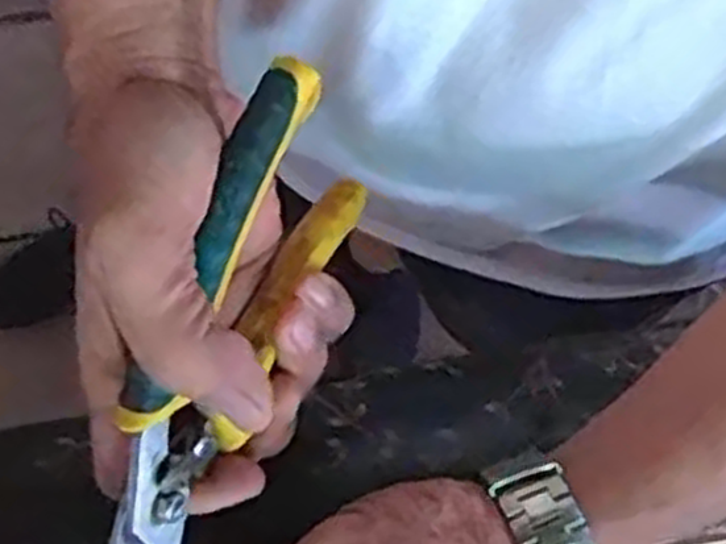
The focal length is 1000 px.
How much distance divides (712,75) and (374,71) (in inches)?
4.07

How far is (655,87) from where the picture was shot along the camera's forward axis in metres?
0.312

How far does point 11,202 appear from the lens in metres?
1.294

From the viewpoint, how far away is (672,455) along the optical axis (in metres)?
0.314

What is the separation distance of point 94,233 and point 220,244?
4.0cm

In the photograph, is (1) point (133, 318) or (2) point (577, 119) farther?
(2) point (577, 119)

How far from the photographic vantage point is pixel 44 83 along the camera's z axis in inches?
52.33

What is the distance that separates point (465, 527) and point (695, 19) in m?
0.166

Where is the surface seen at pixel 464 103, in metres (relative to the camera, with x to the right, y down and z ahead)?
(0.033, -0.056, 0.335)

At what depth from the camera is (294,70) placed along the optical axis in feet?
0.999

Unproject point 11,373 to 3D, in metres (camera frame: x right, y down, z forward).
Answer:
(-0.446, 0.129, 1.241)

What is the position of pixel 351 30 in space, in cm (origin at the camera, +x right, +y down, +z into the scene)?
(-0.4, -7.6, 31.8)

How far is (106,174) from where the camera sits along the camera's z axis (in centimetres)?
27.5

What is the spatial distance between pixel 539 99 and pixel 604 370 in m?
0.135

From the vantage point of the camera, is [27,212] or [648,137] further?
[27,212]

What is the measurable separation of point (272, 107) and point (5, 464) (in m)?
0.194

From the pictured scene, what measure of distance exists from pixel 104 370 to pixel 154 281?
0.048 metres

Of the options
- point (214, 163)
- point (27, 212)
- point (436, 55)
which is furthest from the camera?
point (27, 212)

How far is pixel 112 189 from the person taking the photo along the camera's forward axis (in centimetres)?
26.9

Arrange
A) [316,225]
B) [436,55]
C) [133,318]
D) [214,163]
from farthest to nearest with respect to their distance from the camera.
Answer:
[316,225]
[436,55]
[214,163]
[133,318]

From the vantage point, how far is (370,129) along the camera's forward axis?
37.0 centimetres

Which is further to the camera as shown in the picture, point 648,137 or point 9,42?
point 9,42

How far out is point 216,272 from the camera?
28.9cm
